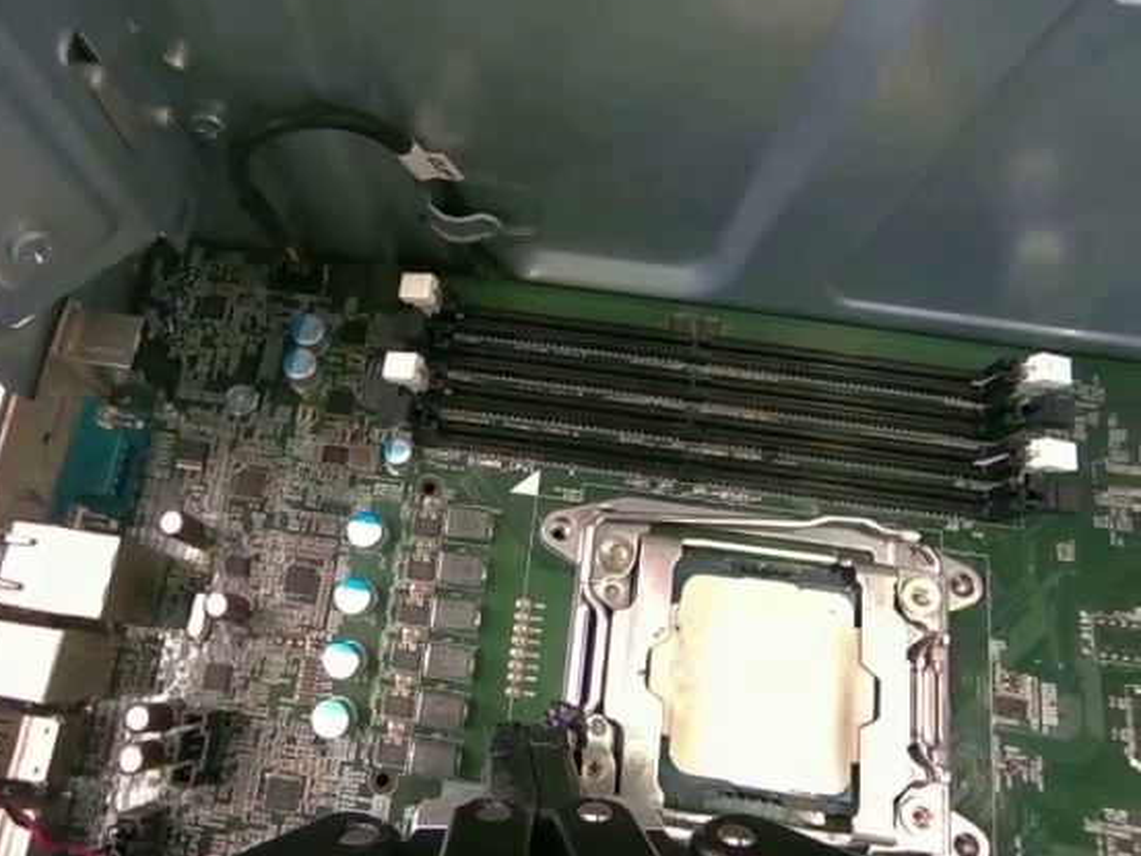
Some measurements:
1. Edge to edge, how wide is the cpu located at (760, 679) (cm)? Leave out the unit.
4.7
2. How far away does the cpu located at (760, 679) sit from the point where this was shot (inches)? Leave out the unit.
7.0
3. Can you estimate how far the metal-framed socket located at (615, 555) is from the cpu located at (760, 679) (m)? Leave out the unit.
0.041
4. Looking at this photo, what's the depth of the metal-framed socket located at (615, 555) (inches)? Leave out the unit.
7.4
